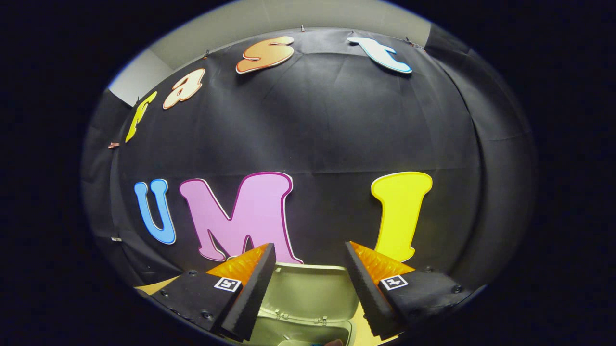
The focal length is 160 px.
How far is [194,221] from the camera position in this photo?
0.347 m

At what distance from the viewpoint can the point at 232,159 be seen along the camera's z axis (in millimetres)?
332

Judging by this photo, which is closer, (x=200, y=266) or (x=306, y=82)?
(x=306, y=82)

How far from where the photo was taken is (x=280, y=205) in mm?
323

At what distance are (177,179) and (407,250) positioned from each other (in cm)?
70.3

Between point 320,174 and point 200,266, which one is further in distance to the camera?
point 200,266

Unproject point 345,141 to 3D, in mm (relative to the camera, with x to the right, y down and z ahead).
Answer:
(76, -87, 309)

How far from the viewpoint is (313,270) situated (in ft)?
0.474

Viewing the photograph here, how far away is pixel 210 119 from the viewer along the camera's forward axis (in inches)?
13.30

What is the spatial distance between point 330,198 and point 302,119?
201 mm

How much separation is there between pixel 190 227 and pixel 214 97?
460mm

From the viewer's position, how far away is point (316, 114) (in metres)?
0.315

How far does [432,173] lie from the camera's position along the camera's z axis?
0.954 ft

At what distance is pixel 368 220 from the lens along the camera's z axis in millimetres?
310

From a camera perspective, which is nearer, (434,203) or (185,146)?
(434,203)

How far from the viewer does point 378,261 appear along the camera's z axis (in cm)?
9.6

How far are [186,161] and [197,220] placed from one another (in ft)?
0.643

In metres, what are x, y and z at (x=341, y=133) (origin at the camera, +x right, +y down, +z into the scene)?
(0.069, -0.107, 0.310)

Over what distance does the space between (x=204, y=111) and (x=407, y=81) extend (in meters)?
0.611

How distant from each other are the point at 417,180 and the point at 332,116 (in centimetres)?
25.5

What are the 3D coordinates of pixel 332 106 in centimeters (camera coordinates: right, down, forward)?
(5.3, -18.3, 31.2)
